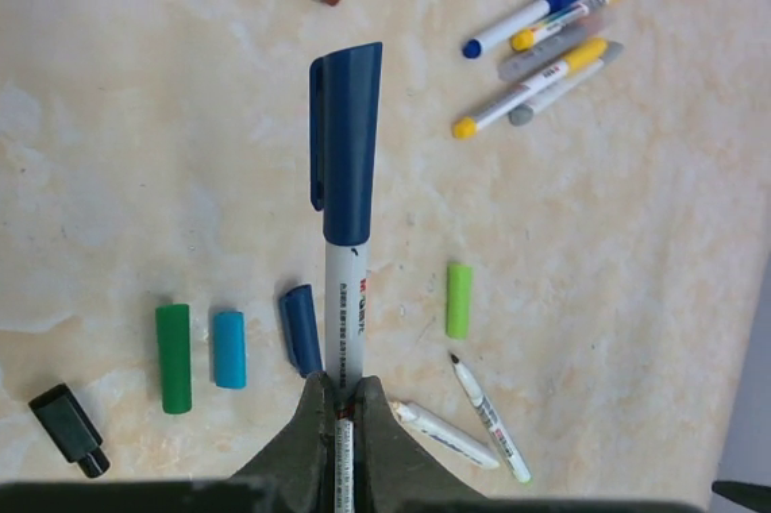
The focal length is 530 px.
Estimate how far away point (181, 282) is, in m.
0.204
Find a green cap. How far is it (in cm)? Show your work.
Position in the image: (461, 274)
Edge pixels: (458, 338), (460, 264)
Apparent span = sqrt((460 - 458)^2 + (338 - 264)^2) = 74 px
Physical span ≈ 4.2 cm
Distance from the camera = focal length * physical span / apparent span = 530 * 4.2 / 74 = 30.1 cm
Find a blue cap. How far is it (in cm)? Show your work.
Position in the image: (343, 77)
Edge pixels: (333, 244), (346, 50)
Apparent span = sqrt((346 - 333)^2 + (244 - 50)^2) = 194 px
Physical span ≈ 3.8 cm
Distance from the camera = focal length * physical span / apparent span = 530 * 3.8 / 194 = 10.4 cm
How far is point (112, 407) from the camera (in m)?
0.194
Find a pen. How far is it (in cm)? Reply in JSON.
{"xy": [469, 382], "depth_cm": 31.2}
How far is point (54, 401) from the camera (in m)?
0.171
